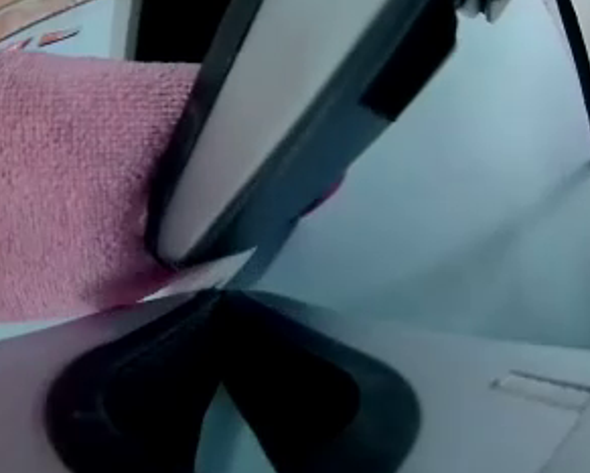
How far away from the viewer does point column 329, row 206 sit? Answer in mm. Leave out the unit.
141
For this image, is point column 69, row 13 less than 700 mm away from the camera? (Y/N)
Y.
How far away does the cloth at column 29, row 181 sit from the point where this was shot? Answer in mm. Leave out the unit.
50
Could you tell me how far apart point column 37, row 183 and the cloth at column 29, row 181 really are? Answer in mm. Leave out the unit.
3
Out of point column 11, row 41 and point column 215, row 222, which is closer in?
point column 215, row 222
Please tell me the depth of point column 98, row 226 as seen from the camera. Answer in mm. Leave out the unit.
59
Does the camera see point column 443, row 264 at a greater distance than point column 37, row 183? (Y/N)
Y.
